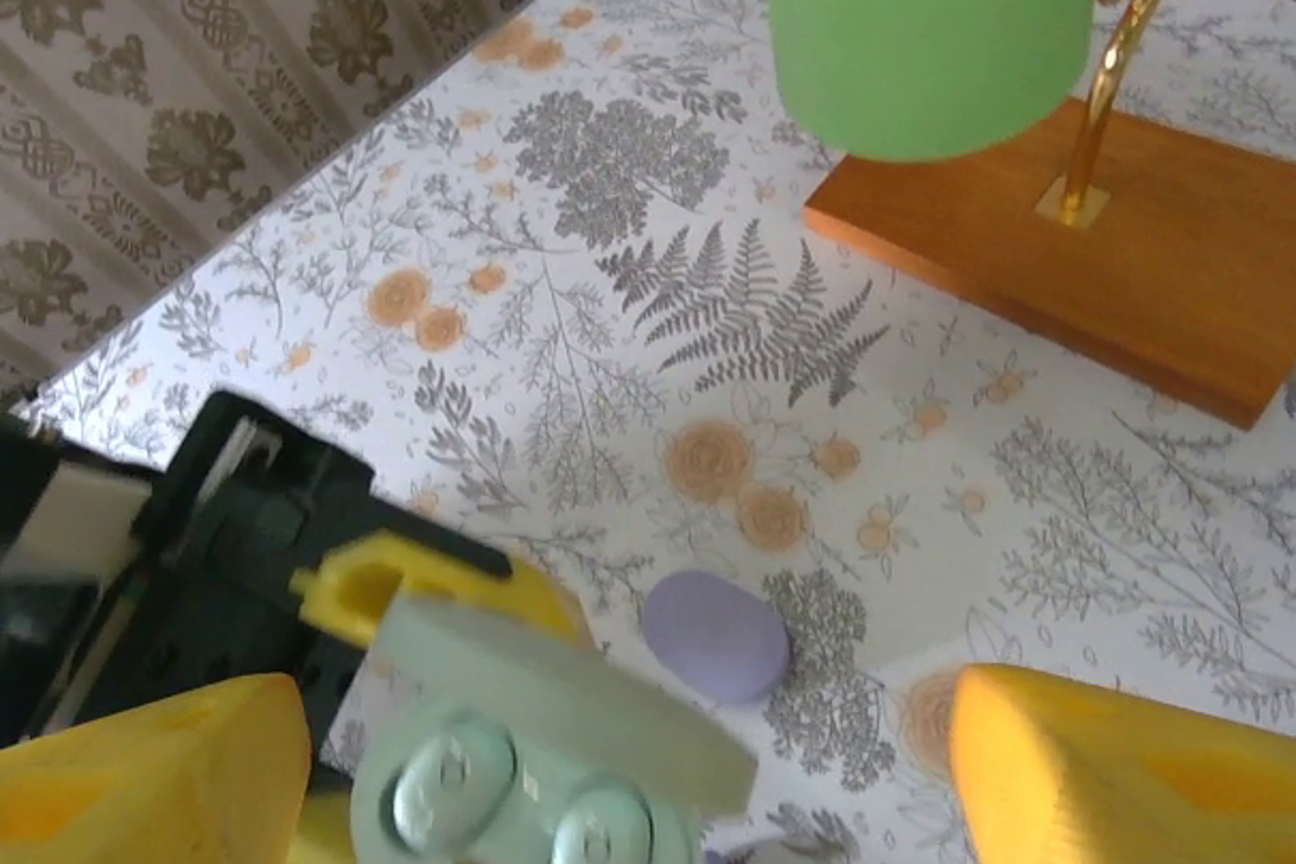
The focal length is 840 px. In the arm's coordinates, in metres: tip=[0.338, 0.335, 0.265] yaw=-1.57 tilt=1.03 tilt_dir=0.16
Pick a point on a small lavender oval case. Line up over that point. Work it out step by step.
Small lavender oval case: pixel (717, 631)
Where the gripper would land: (657, 734)
Error right in the image ~ -0.021 m, after correcting for the viewing angle (in raw pixels, the point is right of the landing spot)
Error up in the image ~ 0.074 m
Image right, in the arm's axes = (cos(yaw), sin(yaw)) = (cos(-1.57), sin(-1.57)) = (0.001, -1.000)
Image up, in the arm's axes = (-sin(yaw), cos(yaw)) = (1.000, 0.001)
Move = error right * image right + error up * image up = -0.021 * (0.001, -1.000) + 0.074 * (1.000, 0.001) = (0.074, 0.021) m
Goal = tip + move = (0.338, 0.335) + (0.074, 0.021) = (0.412, 0.356) m
Length of the move = sqrt(0.074**2 + 0.021**2) = 0.077 m
Lined up before moving (within 0.02 m)? 0.077 >= 0.02, so no
